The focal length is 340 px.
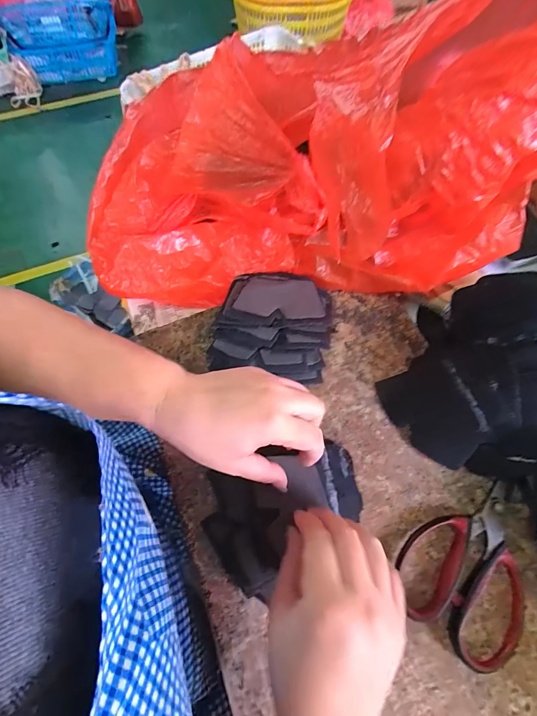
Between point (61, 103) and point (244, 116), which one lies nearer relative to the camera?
point (244, 116)

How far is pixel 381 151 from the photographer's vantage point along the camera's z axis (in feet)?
0.80

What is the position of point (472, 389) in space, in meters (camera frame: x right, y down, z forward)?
(0.179, 0.027, 0.300)

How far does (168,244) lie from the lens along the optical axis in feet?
1.22

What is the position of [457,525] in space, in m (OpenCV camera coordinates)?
(0.161, 0.143, 0.292)

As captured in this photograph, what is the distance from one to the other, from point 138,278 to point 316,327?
0.20m

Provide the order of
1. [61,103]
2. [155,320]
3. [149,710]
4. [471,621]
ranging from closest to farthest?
[149,710] → [471,621] → [155,320] → [61,103]

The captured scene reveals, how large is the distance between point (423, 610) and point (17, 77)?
2089mm

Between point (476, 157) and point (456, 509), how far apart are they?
11.24 inches

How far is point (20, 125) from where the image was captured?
1467 millimetres

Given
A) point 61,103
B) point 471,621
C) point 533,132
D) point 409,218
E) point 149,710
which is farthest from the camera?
point 61,103

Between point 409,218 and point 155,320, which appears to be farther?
point 155,320

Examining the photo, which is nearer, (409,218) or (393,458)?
(393,458)

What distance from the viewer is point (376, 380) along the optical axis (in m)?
0.36

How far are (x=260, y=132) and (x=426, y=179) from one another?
0.514 feet

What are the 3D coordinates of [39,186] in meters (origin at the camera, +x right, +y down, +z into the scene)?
(-0.982, -0.734, 1.467)

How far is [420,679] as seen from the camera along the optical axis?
0.857 feet

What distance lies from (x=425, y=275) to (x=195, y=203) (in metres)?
0.27

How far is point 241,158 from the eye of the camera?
328mm

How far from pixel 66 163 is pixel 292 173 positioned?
1.58 m

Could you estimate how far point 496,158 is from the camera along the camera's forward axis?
9.25 inches

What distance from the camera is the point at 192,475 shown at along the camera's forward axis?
320 millimetres

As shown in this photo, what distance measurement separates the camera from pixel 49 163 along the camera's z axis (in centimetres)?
144.8
